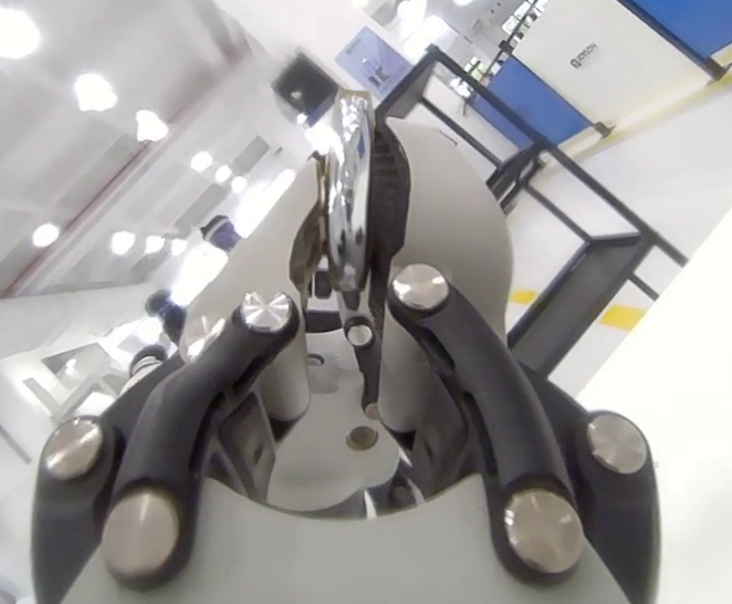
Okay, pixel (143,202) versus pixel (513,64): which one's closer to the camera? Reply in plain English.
Between pixel (143,202) and pixel (513,64), the one more in the foreground is pixel (513,64).
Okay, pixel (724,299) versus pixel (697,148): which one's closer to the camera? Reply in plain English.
Between pixel (724,299) and pixel (697,148), the one more in the foreground is pixel (724,299).
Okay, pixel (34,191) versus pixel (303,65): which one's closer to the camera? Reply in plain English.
Between pixel (34,191) and pixel (303,65), the one more in the foreground is pixel (303,65).
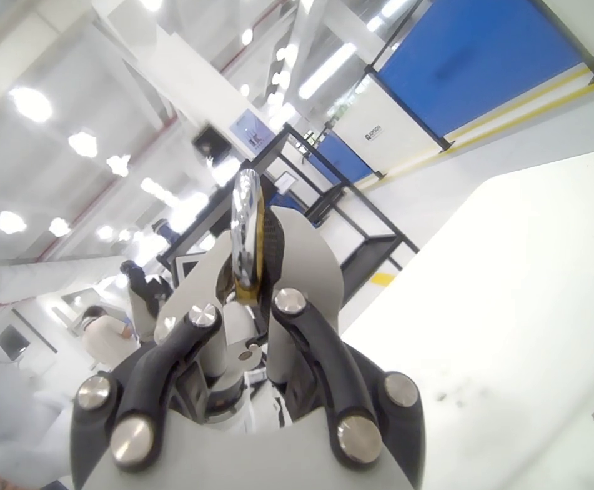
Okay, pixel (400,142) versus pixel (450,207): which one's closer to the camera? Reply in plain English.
Between pixel (400,142) and pixel (450,207), the one more in the foreground is pixel (450,207).
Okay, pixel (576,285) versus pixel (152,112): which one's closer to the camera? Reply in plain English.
Between pixel (576,285) and pixel (152,112), the one more in the foreground is pixel (576,285).
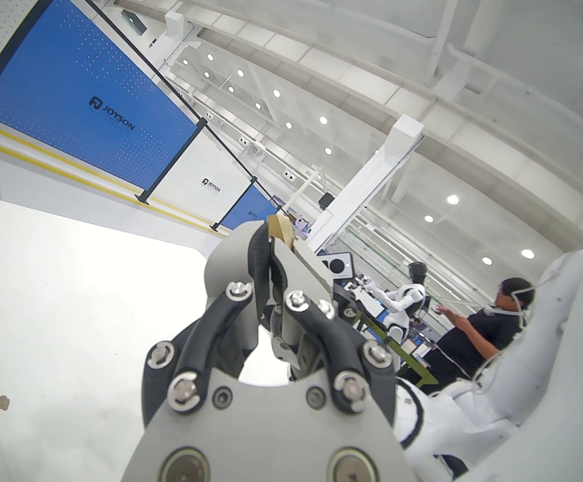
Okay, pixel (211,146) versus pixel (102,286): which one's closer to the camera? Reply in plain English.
Between pixel (211,146) and pixel (102,286), the one more in the foreground is pixel (102,286).
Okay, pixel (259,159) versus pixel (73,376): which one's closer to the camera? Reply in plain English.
Between pixel (259,159) and pixel (73,376), the one more in the foreground is pixel (73,376).
